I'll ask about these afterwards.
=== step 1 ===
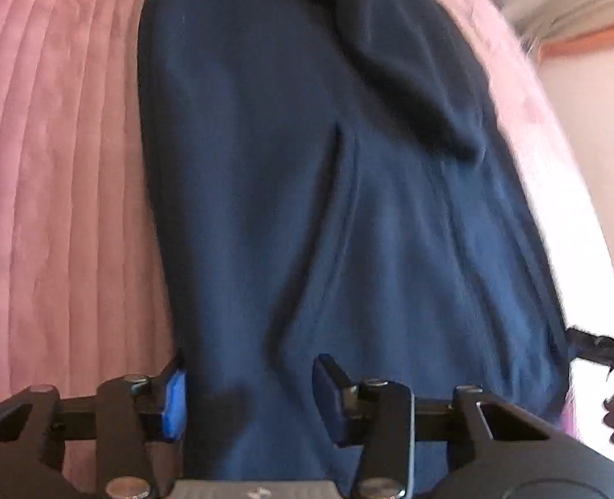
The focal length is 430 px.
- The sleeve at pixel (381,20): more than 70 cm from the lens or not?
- no
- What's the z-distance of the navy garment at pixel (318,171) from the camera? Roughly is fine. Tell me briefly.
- Somewhere near 24 cm.
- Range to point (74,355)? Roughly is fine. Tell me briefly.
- Roughly 13 cm from the viewpoint.
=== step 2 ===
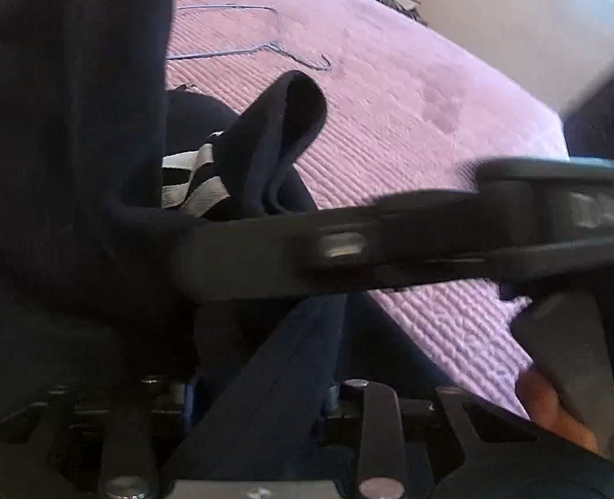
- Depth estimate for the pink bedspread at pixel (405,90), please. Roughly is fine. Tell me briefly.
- 60 cm from the camera.
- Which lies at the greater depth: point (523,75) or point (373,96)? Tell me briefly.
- The more distant is point (523,75).
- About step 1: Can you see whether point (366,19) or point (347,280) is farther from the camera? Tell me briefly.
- The more distant is point (366,19).
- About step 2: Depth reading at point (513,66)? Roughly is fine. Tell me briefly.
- It's 136 cm away.
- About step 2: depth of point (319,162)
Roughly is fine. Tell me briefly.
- It's roughly 39 cm from the lens.
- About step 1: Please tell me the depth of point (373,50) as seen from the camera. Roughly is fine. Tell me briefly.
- Approximately 33 cm.
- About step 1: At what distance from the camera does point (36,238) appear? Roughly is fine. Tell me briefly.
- It's 13 cm away.
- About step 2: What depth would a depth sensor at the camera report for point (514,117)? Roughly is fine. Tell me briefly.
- I'd say 69 cm.
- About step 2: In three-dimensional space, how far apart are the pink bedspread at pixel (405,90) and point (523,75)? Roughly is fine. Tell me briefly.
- roughly 108 cm
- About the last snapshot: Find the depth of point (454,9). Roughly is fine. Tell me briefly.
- 142 cm from the camera.
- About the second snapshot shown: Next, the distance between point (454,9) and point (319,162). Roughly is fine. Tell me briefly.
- I'd say 147 cm.
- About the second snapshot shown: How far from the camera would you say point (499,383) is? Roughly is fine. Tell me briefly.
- The depth is 26 cm.
